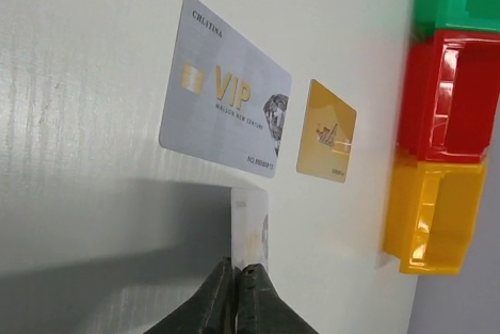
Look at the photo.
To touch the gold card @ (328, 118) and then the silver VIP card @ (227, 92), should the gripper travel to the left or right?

left

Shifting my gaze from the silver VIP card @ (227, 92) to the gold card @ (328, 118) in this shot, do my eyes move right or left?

right

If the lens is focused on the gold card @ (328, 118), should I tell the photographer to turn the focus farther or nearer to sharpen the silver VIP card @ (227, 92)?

nearer

